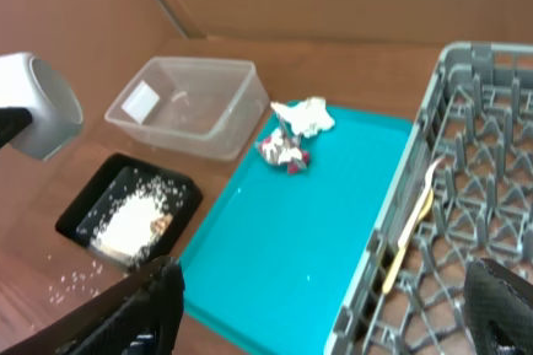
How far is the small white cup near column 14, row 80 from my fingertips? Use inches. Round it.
17 in.
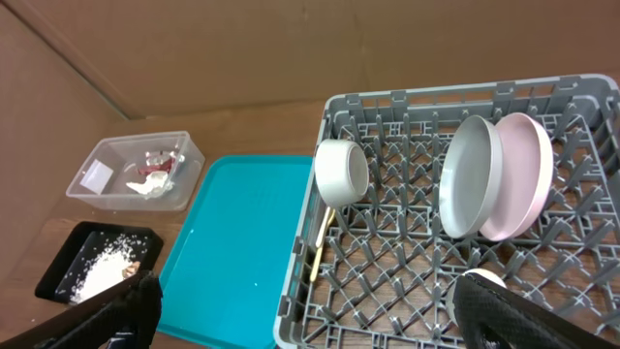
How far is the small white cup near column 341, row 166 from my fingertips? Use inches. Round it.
15 in.
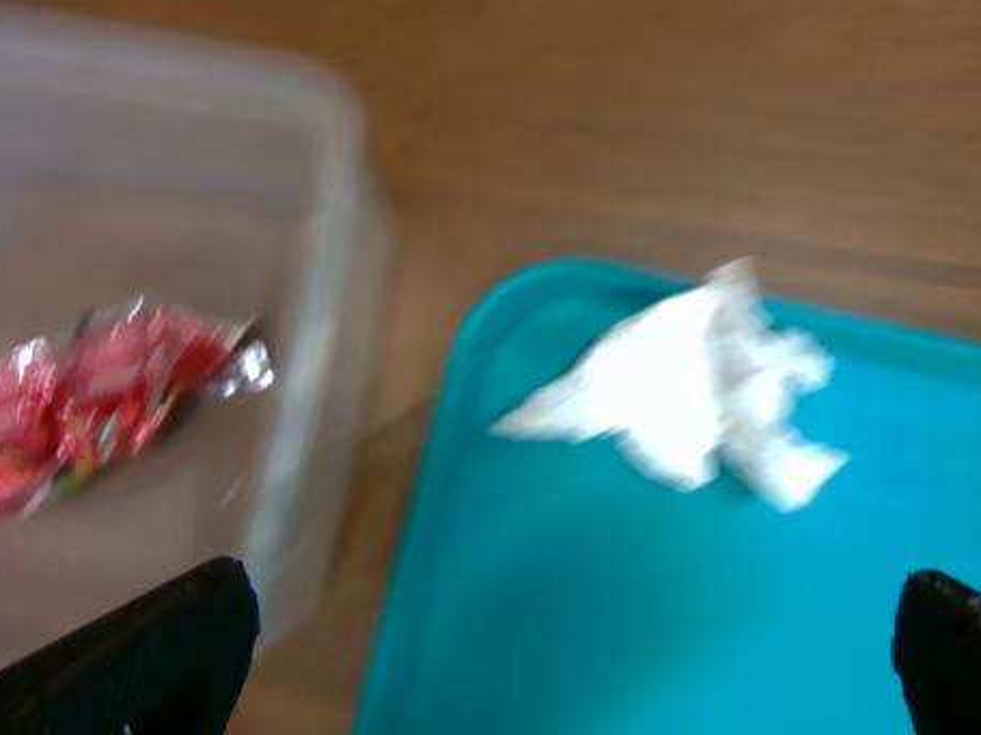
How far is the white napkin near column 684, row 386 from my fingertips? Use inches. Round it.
7 in.
